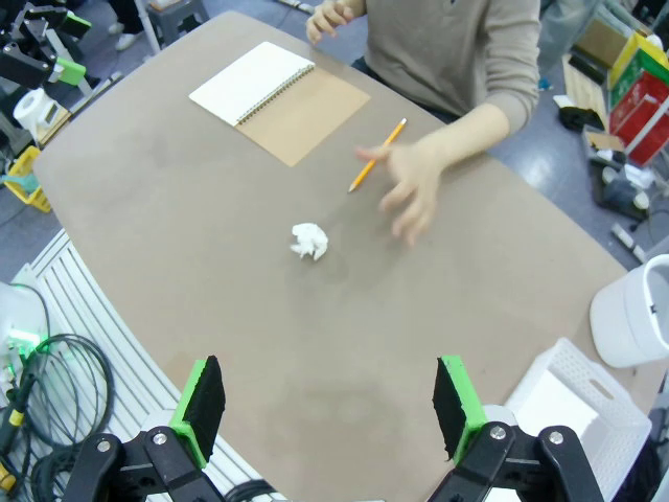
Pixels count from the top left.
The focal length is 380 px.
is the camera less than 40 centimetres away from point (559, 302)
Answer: No
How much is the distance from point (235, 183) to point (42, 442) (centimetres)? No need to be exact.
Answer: 65 centimetres
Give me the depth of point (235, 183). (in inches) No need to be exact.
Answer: 23 inches
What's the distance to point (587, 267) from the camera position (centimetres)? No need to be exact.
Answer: 52 centimetres
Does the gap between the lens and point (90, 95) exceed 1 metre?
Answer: Yes
